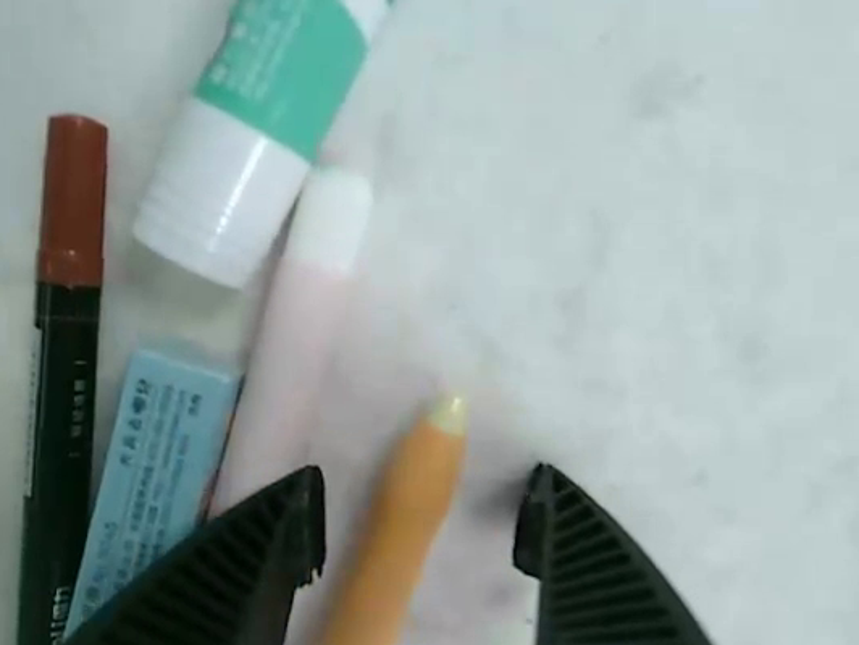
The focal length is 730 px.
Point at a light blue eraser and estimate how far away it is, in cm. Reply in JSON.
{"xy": [144, 461], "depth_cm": 13.2}
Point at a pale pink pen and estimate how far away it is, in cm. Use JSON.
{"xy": [289, 358], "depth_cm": 13.1}
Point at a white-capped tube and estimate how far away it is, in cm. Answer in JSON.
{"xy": [257, 113], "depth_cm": 11.7}
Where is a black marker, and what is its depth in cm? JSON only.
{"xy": [57, 421], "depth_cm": 13.5}
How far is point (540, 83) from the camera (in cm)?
12.7
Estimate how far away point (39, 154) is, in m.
0.132
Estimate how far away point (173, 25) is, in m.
0.126
